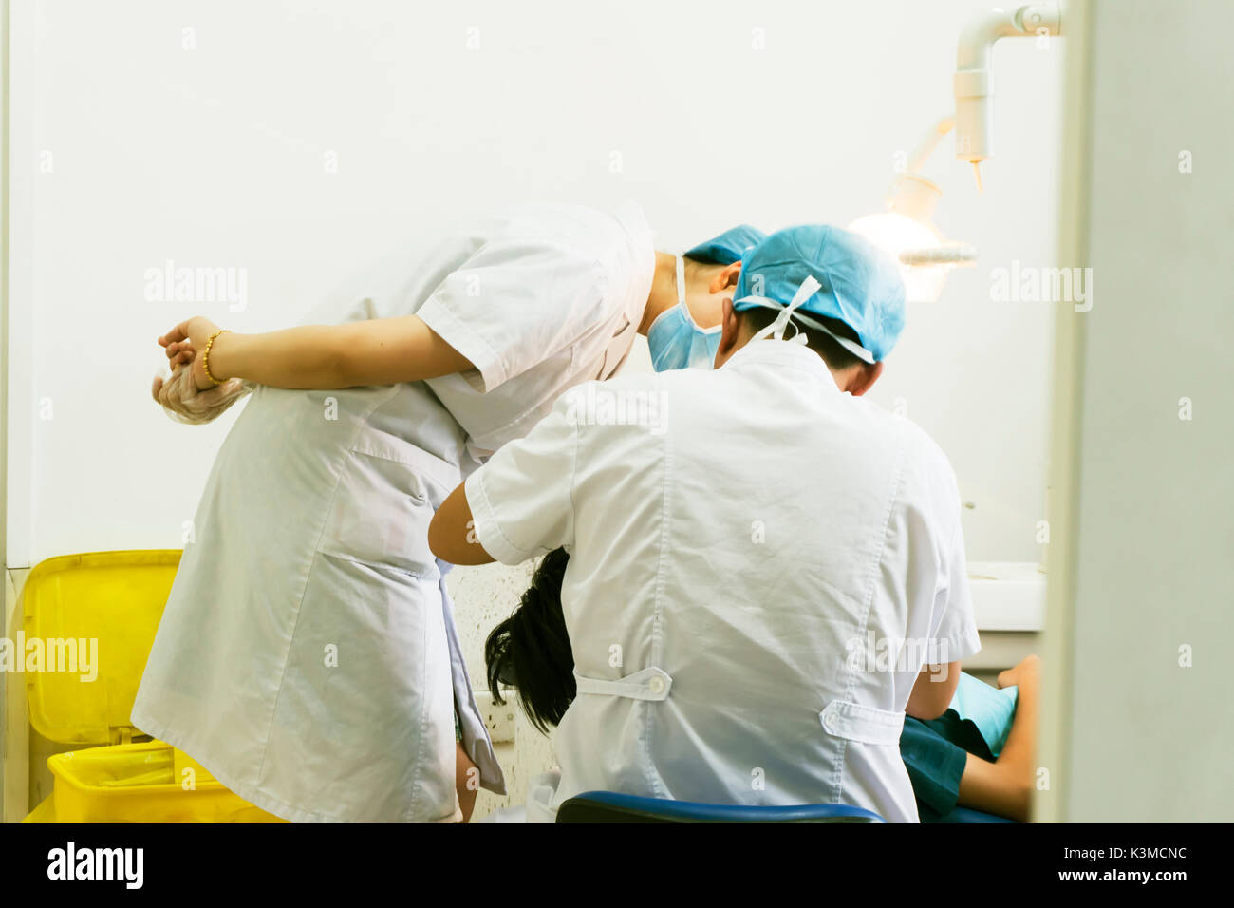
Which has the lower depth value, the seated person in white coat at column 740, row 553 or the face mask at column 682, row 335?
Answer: The seated person in white coat
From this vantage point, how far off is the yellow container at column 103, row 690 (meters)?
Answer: 3.006 meters
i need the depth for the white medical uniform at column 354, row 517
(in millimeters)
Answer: 2284 millimeters
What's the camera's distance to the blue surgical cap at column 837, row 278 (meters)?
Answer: 2.099 meters
